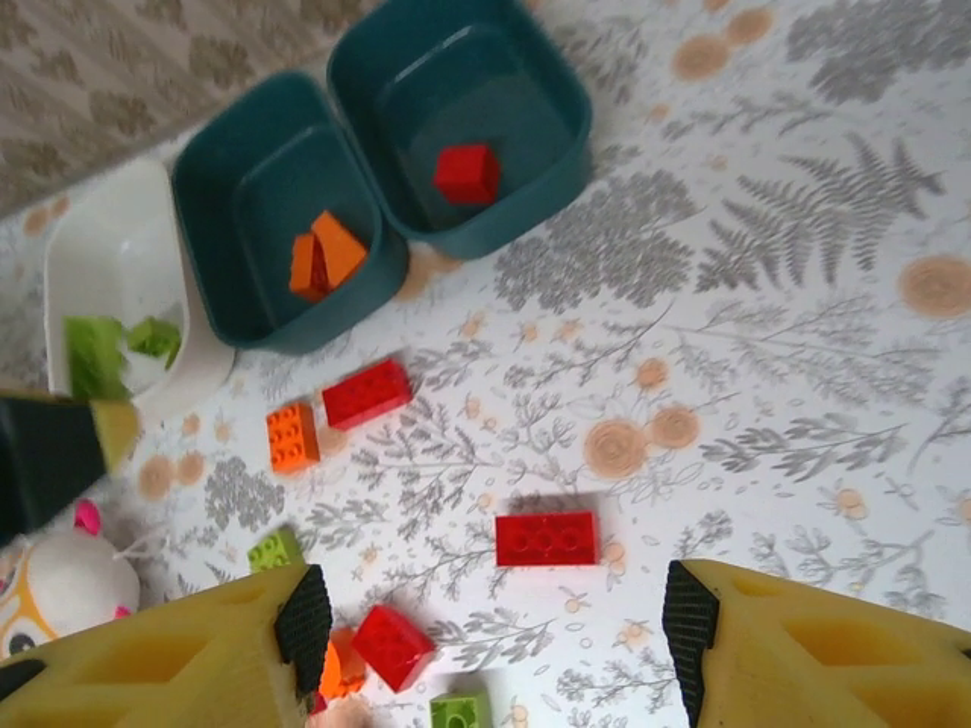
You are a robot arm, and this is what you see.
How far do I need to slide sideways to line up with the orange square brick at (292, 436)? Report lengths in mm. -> 152 mm left to line up with the orange square brick at (292, 436).
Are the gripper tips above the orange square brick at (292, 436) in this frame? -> No.
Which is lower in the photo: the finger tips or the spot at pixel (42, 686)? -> In the photo, the spot at pixel (42, 686) appears lower than the finger tips.
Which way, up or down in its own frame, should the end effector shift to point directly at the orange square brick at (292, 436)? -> In the gripper frame, pointing straight at the orange square brick at (292, 436) requires the gripper to move down.
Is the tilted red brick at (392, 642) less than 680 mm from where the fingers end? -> yes
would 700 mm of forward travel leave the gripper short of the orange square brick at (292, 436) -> no
